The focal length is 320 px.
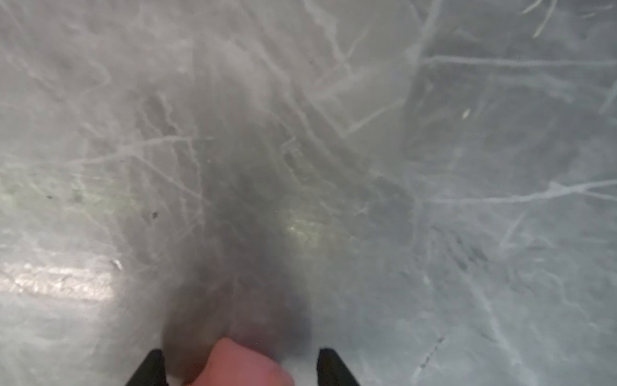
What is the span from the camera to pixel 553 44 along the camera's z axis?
4.33 inches

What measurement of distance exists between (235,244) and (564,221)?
0.111 meters

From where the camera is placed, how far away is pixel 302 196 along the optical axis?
0.096m

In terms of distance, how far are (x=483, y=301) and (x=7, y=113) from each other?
15.4 cm

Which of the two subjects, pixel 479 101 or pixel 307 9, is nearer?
pixel 307 9

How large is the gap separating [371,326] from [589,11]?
0.108 meters

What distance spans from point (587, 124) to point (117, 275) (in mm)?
150

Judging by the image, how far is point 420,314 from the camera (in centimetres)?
12.0

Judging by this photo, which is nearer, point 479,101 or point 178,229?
point 178,229

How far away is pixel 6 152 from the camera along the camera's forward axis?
2.64 inches

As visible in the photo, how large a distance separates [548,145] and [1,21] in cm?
15.6

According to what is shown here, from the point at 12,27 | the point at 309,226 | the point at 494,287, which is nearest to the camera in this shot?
the point at 12,27

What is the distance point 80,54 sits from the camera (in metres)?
0.068

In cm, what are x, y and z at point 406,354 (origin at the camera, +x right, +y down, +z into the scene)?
(3.2, 5.2, 12.3)

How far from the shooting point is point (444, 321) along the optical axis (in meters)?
0.124

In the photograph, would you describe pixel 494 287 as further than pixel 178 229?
Yes

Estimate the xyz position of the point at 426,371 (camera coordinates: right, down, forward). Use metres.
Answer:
(0.040, 0.059, 0.127)

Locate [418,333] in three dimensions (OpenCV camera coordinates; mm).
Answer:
(36, 45, 122)

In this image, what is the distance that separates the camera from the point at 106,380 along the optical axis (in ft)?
0.294

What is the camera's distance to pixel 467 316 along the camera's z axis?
0.415ft

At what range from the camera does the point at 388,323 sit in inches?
4.60

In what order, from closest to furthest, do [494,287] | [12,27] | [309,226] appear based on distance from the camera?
[12,27], [309,226], [494,287]

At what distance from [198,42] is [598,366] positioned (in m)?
0.184
